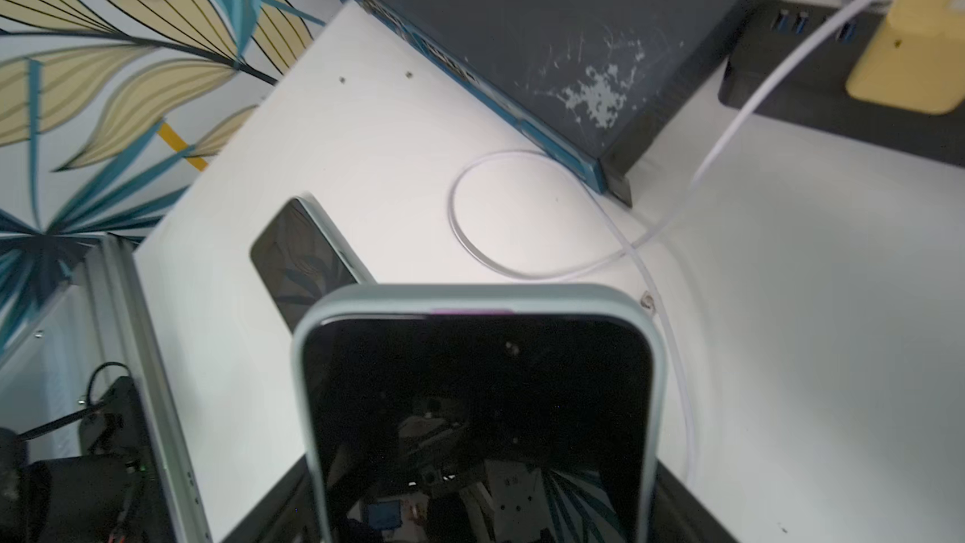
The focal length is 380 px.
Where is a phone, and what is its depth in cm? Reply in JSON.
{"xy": [480, 398], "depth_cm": 7.7}
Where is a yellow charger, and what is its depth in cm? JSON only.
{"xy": [927, 43], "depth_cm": 15.7}
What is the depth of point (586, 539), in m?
0.083
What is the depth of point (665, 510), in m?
0.076
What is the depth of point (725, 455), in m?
0.196
